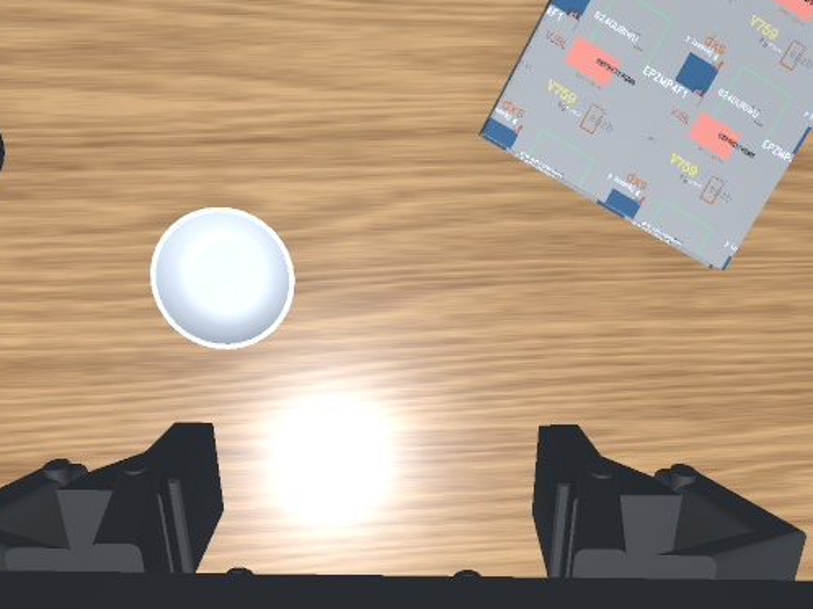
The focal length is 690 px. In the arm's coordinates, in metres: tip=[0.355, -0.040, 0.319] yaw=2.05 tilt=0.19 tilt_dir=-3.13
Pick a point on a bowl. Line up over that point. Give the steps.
Bowl: at (222, 278)
Where the gripper would land: (365, 297)
Offset right in the image ≈ -0.085 m
Offset up in the image ≈ 0.014 m
Image right, in the arm's axes = (cos(yaw), sin(yaw)) = (cos(2.05), sin(2.05)) = (-0.461, 0.887)
Image up, in the arm's axes = (-sin(yaw), cos(yaw)) = (-0.887, -0.461)
Move = offset right × image right + offset up × image up = -0.085 × (-0.461, 0.887) + 0.014 × (-0.887, -0.461) = (0.027, -0.082) m
Target = tip + move = (0.355, -0.040) + (0.027, -0.082) = (0.382, -0.122) m
Distance to move = √(0.027² + (-0.082)²) = 0.086 m
Lined up before moving (within 0.02 m)? 0.086 ≥ 0.02, so no
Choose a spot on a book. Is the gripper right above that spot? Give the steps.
Book: at (683, 90)
Where the gripper would land: (365, 297)
Offset right in the image ≈ 0.185 m
Offset up in the image ≈ 0.120 m
Image right, in the arm's axes = (cos(yaw), sin(yaw)) = (cos(2.05), sin(2.05)) = (-0.461, 0.887)
Image up, in the arm's axes = (-sin(yaw), cos(yaw)) = (-0.887, -0.461)
Move = offset right × image right + offset up × image up = 0.185 × (-0.461, 0.887) + 0.120 × (-0.887, -0.461) = (-0.192, 0.109) m
Target = tip + move = (0.355, -0.040) + (-0.192, 0.109) = (0.163, 0.069) m
Distance to move = √((-0.192)² + 0.109²) = 0.221 m
Lined up (within 0.02 m)? 0.221 ≥ 0.02, so no
